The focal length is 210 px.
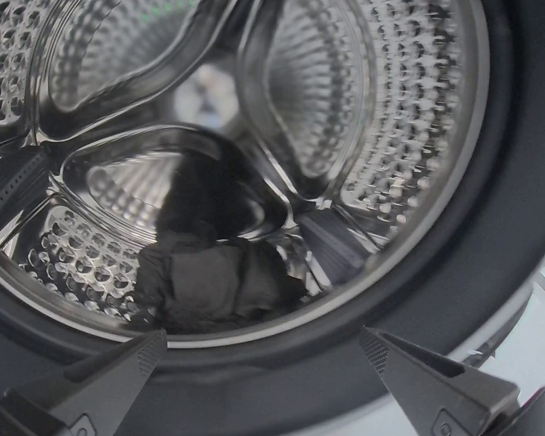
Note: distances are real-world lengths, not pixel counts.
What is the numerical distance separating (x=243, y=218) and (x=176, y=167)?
0.462ft

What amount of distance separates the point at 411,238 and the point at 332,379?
10.9 centimetres

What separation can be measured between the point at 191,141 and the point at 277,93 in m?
0.12

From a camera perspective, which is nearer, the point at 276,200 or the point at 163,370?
the point at 163,370

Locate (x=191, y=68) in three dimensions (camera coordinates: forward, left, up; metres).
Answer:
(0.189, 0.086, 0.165)

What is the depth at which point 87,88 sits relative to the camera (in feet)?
0.58

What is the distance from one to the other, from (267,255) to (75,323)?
0.695 feet

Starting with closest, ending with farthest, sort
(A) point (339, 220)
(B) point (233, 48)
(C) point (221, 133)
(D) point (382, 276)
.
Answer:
(D) point (382, 276) < (B) point (233, 48) < (C) point (221, 133) < (A) point (339, 220)

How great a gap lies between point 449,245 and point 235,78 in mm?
252

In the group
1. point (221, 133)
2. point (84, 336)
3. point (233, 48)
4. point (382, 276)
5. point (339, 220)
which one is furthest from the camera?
point (339, 220)

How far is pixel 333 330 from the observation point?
0.13 metres

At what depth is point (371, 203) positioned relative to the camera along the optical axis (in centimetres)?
28.9

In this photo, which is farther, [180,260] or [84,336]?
[180,260]

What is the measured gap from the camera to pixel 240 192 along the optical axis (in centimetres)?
32.1

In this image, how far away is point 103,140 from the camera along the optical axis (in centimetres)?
21.0

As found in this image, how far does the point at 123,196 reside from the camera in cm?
27.1

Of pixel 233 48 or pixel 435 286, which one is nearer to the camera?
pixel 435 286

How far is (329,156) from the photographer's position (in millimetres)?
338

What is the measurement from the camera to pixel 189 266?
0.20 meters

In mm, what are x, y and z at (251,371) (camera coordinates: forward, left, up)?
(121, 13, -106)

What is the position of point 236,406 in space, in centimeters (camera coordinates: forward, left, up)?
(9.9, 2.1, -11.8)

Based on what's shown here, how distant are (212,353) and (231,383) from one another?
0.03m

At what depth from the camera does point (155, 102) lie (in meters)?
0.20
